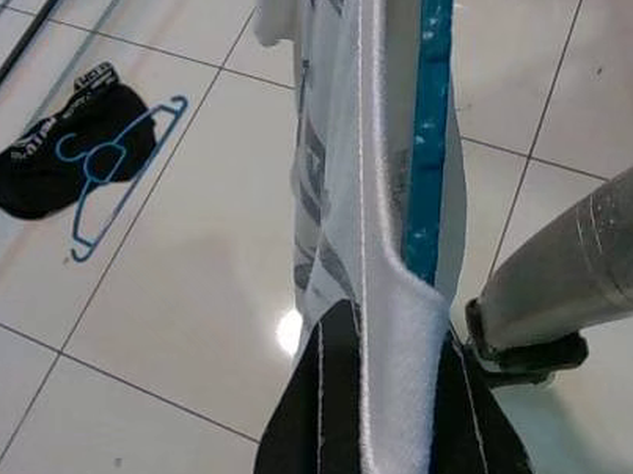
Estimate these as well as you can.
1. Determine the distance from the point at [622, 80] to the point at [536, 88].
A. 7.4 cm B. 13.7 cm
B
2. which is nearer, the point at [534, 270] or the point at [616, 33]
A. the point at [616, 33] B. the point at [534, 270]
B
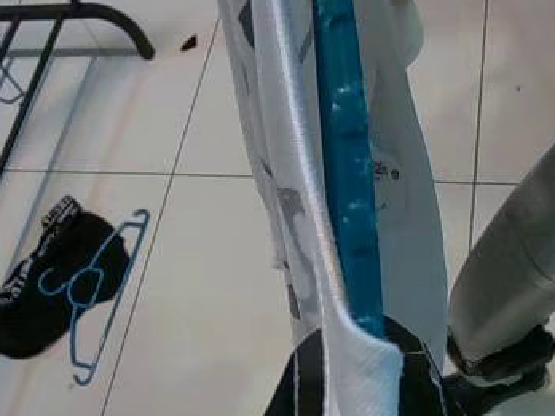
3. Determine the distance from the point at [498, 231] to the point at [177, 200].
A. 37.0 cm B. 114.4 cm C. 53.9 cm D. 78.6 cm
D
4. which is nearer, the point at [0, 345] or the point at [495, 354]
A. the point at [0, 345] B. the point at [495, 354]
B
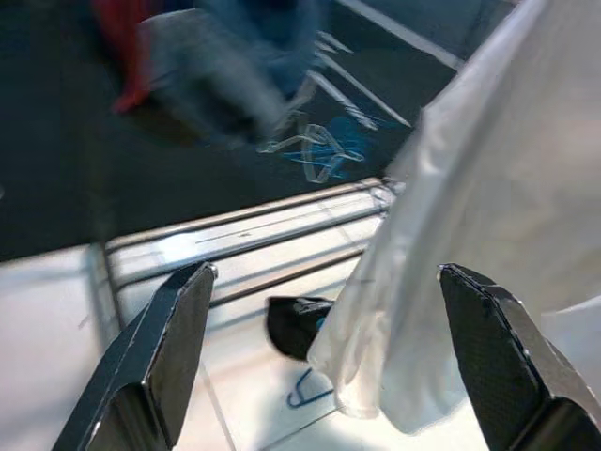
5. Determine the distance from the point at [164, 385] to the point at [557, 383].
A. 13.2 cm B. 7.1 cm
B
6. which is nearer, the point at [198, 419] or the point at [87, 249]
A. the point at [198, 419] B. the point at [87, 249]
A
